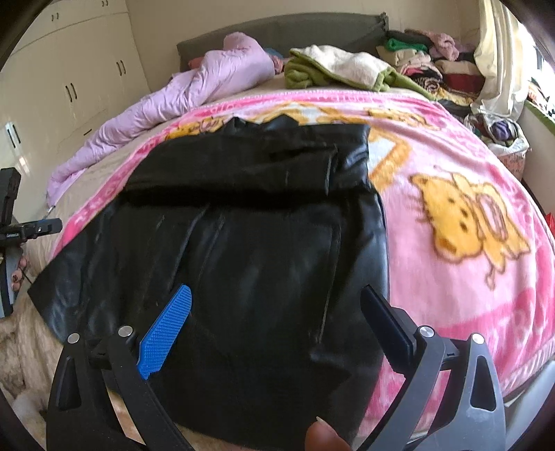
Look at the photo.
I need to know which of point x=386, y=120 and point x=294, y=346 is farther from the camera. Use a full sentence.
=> From the camera's viewpoint, the farther of point x=386, y=120 and point x=294, y=346 is point x=386, y=120.
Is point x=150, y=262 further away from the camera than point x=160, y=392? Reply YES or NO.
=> YES
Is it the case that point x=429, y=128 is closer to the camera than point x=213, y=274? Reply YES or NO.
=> NO
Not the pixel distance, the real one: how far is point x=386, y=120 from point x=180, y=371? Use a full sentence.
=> The real-world distance between point x=386, y=120 and point x=180, y=371 is approximately 584 millimeters.
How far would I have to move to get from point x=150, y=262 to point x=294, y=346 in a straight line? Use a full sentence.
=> A string stretched from point x=150, y=262 to point x=294, y=346 would measure 190 millimeters.
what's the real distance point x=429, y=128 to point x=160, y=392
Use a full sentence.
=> Going straight from point x=429, y=128 to point x=160, y=392 covers 708 millimeters.
